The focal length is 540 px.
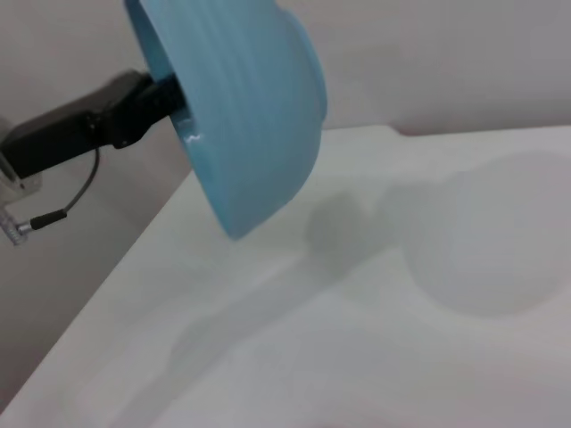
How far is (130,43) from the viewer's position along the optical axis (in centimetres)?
73.4
